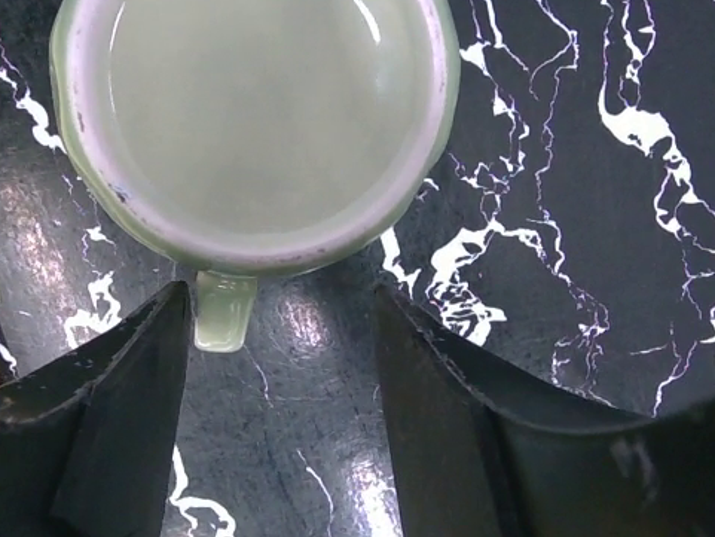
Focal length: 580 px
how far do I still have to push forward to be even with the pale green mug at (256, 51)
0.4 in

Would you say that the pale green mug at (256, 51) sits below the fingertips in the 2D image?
no

